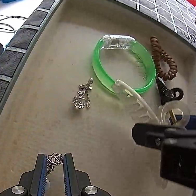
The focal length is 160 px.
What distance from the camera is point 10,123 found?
12.5cm

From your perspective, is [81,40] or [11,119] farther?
[81,40]

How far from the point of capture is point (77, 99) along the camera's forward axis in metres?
0.155

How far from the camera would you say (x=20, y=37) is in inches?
6.79

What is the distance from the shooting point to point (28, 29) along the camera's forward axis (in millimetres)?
179

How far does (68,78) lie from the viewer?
0.163 m

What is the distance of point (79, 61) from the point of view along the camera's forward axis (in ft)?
0.573

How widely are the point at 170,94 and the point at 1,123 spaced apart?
0.179m

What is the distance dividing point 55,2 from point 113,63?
5.17 inches

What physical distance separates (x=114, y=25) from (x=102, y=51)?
5.7cm

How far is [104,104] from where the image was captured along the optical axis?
16.5cm

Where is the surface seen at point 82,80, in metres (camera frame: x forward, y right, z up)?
(0.167, -0.015, 0.018)

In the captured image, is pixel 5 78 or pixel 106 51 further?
pixel 106 51

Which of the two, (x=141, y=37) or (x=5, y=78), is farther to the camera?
(x=141, y=37)

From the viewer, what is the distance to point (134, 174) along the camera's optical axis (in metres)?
0.151

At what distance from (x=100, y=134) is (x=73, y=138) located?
2.7 cm

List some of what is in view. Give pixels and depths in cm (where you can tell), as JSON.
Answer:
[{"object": "green bangle", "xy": [121, 66]}, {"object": "beige tray", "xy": [54, 48], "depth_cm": 17.2}]

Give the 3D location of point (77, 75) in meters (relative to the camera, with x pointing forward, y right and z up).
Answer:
(0.167, -0.021, 0.023)
